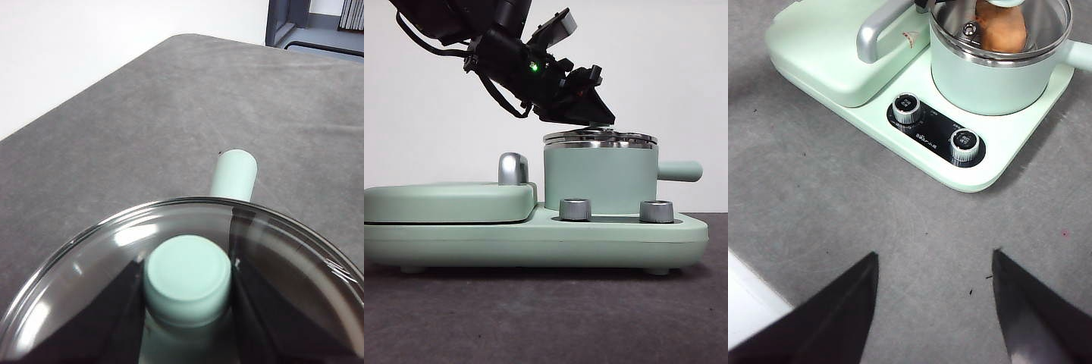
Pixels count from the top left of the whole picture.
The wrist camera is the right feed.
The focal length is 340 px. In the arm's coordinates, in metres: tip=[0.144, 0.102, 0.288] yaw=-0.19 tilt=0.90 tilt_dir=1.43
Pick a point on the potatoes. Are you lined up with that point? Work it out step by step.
Potatoes: pixel (1000, 29)
Going straight down, the gripper lands at: (946, 340)
Gap right in the picture ≈ 0.063 m
Gap up in the picture ≈ 0.291 m
Picture right, in the arm's axes = (cos(yaw), sin(yaw)) = (cos(-0.19), sin(-0.19)) = (0.982, -0.189)
Picture up, in the arm's axes = (-sin(yaw), cos(yaw)) = (0.189, 0.982)
Move = gap right × picture right + gap up × picture up = 0.063 × (0.982, -0.189) + 0.291 × (0.189, 0.982) = (0.117, 0.274) m
Goal = tip + move = (0.144, 0.102) + (0.117, 0.274) = (0.261, 0.376) m
Length of the move = √(0.117² + 0.274²) = 0.298 m
Lined up (within 0.02 m)? 0.298 ≥ 0.02, so no
